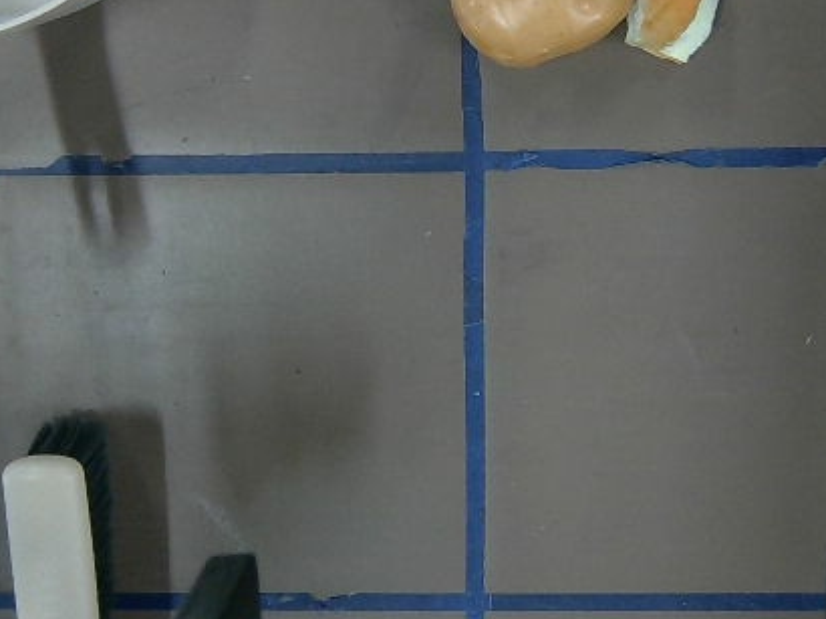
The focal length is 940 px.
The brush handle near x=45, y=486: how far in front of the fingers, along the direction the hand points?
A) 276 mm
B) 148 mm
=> A
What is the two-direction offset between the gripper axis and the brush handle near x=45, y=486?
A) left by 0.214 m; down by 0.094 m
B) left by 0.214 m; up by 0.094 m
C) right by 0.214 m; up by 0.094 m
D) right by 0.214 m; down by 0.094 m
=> A
